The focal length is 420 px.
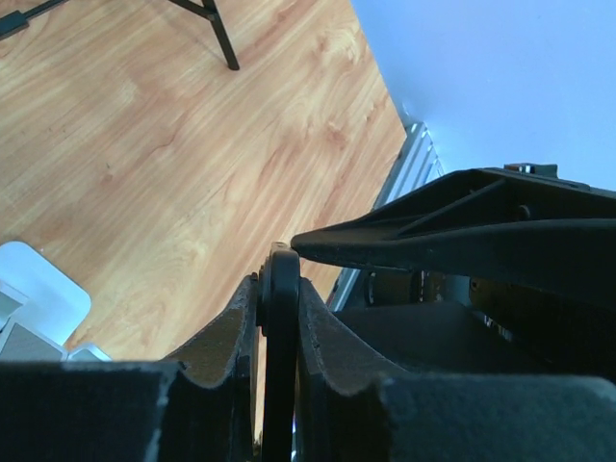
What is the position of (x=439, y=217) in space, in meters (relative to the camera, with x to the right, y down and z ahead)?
(0.046, -0.005, 0.149)

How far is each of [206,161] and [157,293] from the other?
0.384 feet

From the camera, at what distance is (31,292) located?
234 mm

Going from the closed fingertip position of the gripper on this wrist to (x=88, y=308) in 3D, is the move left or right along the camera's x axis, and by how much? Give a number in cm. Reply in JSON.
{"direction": "left", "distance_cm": 13.2}

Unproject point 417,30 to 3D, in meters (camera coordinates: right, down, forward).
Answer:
(0.155, -0.286, 0.604)

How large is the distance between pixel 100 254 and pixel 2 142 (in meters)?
0.09

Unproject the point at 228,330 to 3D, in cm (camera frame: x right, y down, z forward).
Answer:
(-1.8, 2.3, 9.3)

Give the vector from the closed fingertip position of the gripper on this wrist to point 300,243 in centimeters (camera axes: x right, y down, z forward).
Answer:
(0.8, -1.4, 0.5)

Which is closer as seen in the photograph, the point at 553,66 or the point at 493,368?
the point at 493,368

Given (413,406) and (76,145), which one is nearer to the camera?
(413,406)

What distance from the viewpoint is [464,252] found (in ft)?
0.41

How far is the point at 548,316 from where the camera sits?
0.14 meters

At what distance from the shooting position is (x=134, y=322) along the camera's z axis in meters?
0.29

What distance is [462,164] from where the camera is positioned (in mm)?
742

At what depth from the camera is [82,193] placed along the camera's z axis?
0.27 m

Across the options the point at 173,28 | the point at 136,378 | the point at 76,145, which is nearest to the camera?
the point at 136,378

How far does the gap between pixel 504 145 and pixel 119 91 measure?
0.60 metres

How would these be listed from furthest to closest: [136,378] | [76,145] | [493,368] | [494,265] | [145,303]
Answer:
[145,303]
[76,145]
[493,368]
[494,265]
[136,378]

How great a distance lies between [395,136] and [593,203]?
52.2cm

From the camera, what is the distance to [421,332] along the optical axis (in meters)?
0.16

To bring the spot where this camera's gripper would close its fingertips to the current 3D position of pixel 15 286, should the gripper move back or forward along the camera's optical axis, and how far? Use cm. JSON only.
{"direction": "forward", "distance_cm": 8.0}

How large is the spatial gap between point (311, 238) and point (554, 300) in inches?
3.31

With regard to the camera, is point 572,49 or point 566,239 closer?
point 566,239

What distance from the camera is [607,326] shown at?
0.12 meters

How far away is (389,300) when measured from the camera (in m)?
0.51

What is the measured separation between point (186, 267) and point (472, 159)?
0.57m

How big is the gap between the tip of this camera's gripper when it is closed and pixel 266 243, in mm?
256
